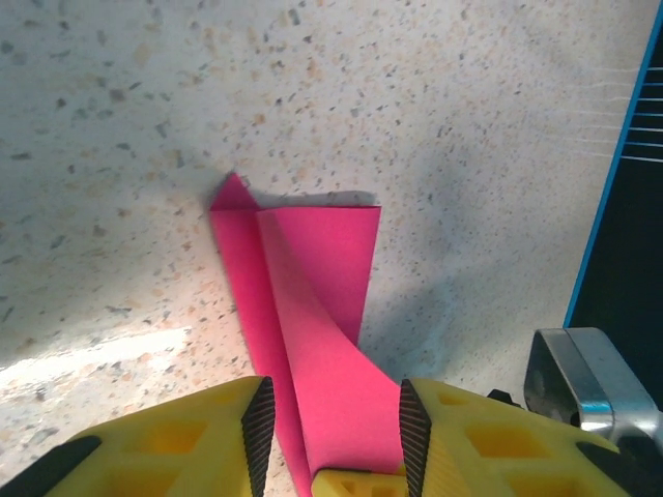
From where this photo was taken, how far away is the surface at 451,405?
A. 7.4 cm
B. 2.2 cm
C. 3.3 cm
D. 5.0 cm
A
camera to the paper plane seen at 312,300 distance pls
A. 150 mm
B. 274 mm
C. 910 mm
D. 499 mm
A
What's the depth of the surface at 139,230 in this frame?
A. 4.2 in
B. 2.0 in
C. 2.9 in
A
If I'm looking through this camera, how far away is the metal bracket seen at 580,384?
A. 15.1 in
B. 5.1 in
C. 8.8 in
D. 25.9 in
B
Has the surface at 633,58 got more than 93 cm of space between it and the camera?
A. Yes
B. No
B
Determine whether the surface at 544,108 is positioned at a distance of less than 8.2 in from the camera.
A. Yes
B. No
B
